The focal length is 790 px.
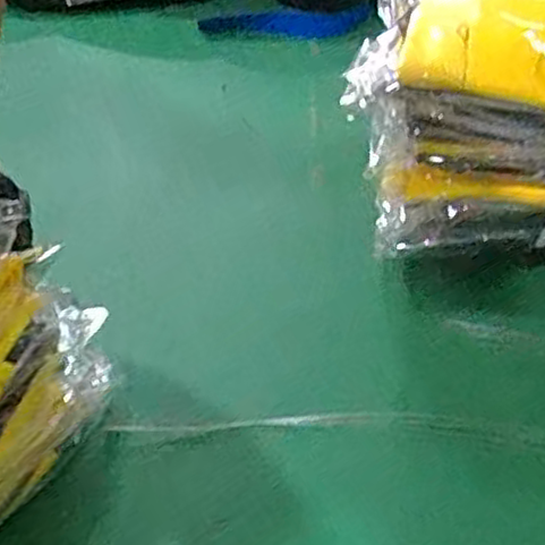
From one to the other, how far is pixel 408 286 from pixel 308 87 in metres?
0.279

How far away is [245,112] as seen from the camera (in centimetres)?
81.1

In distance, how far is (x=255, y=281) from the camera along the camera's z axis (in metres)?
0.732

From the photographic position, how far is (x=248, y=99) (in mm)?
824

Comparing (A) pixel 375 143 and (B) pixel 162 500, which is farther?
(A) pixel 375 143

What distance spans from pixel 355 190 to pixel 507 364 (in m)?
0.217

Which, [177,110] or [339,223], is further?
[177,110]

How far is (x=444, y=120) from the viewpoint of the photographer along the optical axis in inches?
21.89

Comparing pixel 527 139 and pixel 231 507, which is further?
pixel 527 139

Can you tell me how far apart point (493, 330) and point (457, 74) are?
0.199 m

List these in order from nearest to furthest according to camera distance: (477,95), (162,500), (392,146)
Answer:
(162,500) < (477,95) < (392,146)

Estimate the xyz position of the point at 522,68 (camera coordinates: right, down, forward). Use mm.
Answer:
(176, -144, 533)

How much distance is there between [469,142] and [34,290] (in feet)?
1.045

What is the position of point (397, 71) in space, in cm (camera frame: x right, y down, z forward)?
(9.2, -14.8, 56.7)

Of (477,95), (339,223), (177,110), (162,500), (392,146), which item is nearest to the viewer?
(162,500)

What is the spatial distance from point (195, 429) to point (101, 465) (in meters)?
0.061

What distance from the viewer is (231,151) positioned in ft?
2.591

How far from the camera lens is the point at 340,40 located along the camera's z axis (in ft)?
2.766

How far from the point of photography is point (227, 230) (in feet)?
2.502

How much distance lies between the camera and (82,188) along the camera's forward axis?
2.656 ft

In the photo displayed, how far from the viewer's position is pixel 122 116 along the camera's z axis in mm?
842

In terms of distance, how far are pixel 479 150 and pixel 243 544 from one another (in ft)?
1.045

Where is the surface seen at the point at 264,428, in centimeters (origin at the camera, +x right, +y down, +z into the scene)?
(-0.5, 10.4, 53.4)
